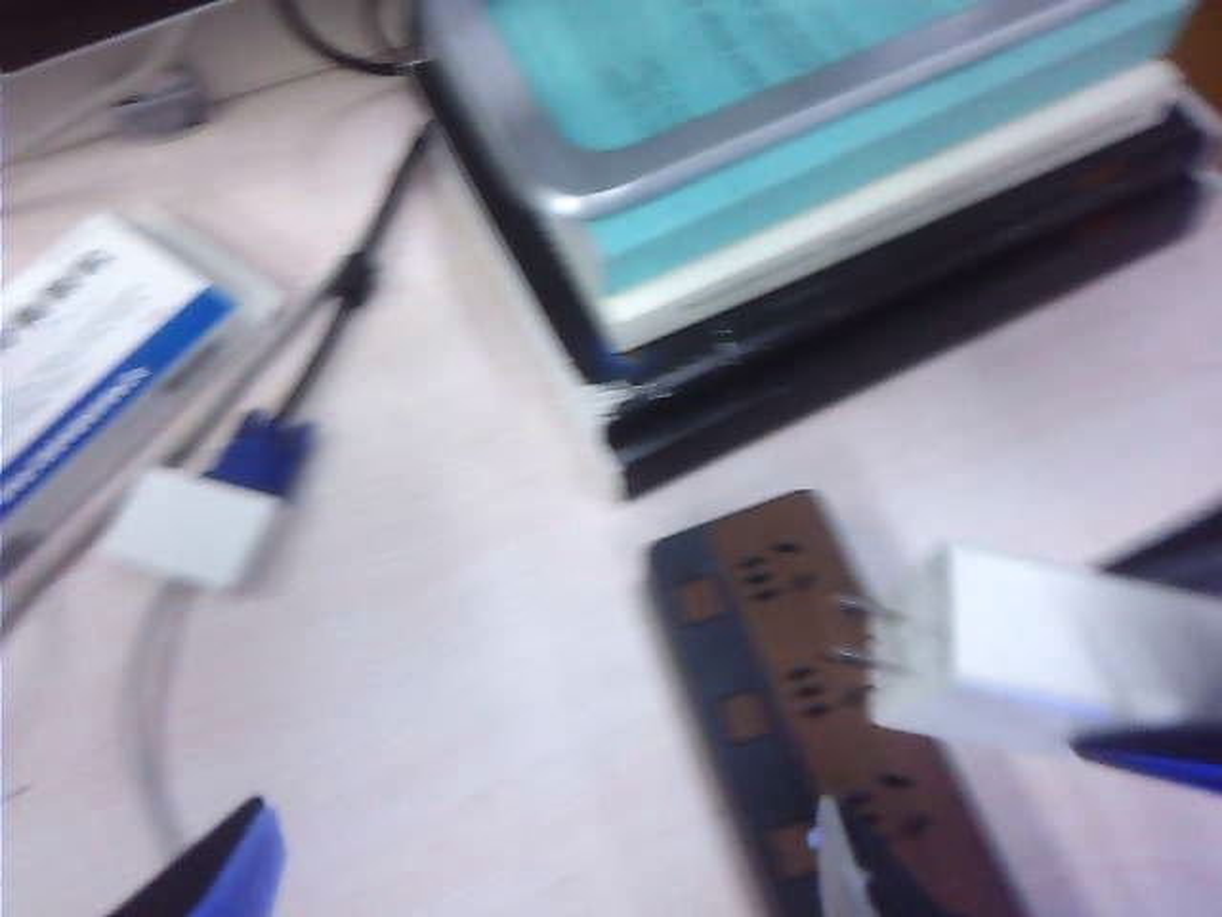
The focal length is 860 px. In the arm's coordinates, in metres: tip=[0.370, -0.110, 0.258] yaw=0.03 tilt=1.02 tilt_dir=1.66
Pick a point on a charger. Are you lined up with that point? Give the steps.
Charger: at (1016, 654)
Going straight down, the gripper lands at: (656, 902)
Error right in the image ≈ 0.081 m
Error up in the image ≈ 0.040 m
Image right, in the arm's axes = (cos(yaw), sin(yaw)) = (cos(0.03), sin(0.03)) = (1.000, 0.030)
Image up, in the arm's axes = (-sin(yaw), cos(yaw)) = (-0.030, 1.000)
Move = error right × image right + error up × image up = 0.081 × (1.000, 0.030) + 0.040 × (-0.030, 1.000) = (0.080, 0.042) m
New position = tip + move = (0.370, -0.110) + (0.080, 0.042) = (0.450, -0.068) m
Distance to move = √(0.080² + 0.042²) = 0.090 m
Lined up (within 0.02 m)? 0.090 ≥ 0.02, so no
